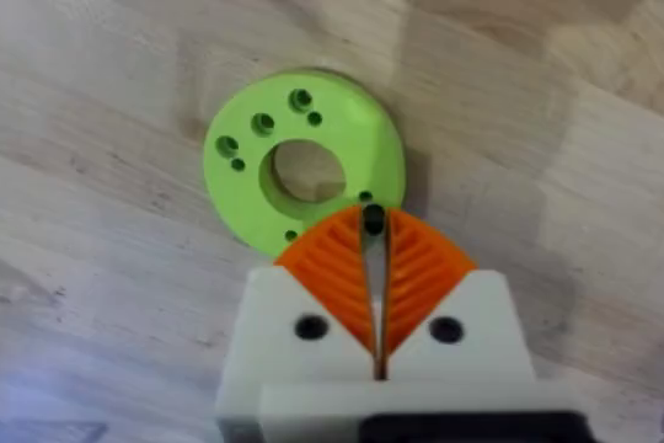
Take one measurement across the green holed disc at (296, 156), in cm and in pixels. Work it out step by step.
Actual size ≈ 8.8 cm
Opposite edges: (209, 191), (390, 119)
Size in pixels = √((390 − 209)² + (191 − 119)²) = 195 px
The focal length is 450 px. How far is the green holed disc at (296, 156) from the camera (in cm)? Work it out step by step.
Depth = focal length × actual size / size in pixels = 450 × 8.8 / 195 = 20.3 cm
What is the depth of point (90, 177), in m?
0.23
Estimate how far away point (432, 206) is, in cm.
22.5
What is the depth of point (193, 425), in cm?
29.7
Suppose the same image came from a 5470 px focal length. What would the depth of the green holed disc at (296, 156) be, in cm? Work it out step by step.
Depth = focal length × actual size / size in pixels = 5470 × 8.8 / 195 = 246.9 cm
